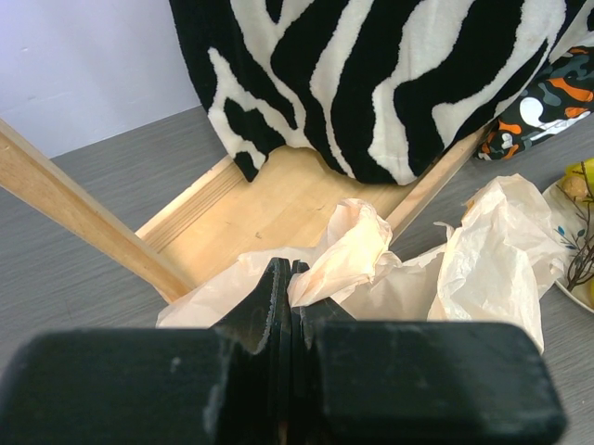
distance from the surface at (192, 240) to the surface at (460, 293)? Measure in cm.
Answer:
around 34.6cm
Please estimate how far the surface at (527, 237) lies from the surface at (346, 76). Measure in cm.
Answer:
around 22.4cm
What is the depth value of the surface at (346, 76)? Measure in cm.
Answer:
around 36.8cm
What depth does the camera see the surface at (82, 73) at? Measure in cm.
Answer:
around 50.0cm
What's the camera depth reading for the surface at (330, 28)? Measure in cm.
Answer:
around 32.9cm
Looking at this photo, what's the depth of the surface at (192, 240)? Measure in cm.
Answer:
around 49.3cm
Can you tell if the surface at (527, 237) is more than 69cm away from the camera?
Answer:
no
